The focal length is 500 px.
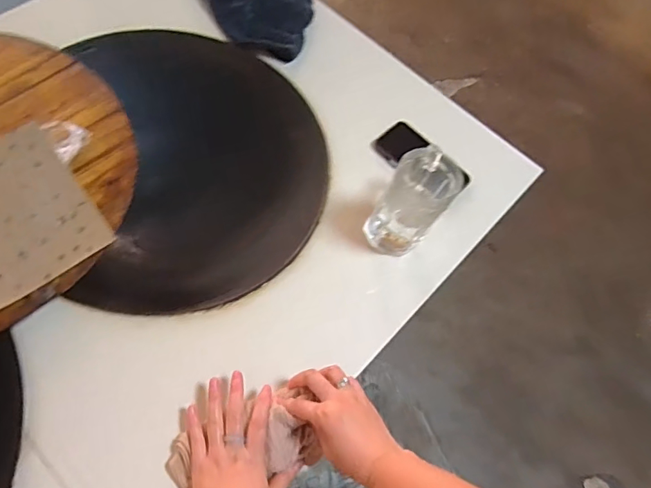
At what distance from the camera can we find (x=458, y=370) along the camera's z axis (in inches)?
61.33

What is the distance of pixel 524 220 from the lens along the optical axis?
1.820 m

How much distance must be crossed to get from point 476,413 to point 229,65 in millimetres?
1206

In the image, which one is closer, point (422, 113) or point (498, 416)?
point (422, 113)

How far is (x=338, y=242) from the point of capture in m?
0.712

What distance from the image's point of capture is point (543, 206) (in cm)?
184.9

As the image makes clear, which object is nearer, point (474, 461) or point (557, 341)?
point (474, 461)

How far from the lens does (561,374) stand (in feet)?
5.344

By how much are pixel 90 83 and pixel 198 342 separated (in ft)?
1.367

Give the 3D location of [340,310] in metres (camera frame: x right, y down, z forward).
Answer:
(0.018, 0.090, 0.683)

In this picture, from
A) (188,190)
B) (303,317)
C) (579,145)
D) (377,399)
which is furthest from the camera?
(579,145)

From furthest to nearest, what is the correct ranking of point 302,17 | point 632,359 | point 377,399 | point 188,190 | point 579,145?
1. point 579,145
2. point 632,359
3. point 377,399
4. point 302,17
5. point 188,190

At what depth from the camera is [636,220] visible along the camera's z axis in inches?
78.35

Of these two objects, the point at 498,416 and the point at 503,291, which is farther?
the point at 503,291

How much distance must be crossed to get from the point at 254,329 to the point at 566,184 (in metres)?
1.839

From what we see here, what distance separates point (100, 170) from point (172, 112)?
0.213 m

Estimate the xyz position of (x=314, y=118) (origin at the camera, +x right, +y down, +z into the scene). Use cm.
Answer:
(-2.0, -19.9, 80.7)

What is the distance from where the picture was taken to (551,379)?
1.621m

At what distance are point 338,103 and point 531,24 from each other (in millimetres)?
1765

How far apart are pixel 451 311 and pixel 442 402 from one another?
288 millimetres

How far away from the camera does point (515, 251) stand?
1.776m

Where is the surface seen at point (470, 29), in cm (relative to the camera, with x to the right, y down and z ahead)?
(59.3, -89.3, 218.6)

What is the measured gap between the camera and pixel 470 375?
1.566m
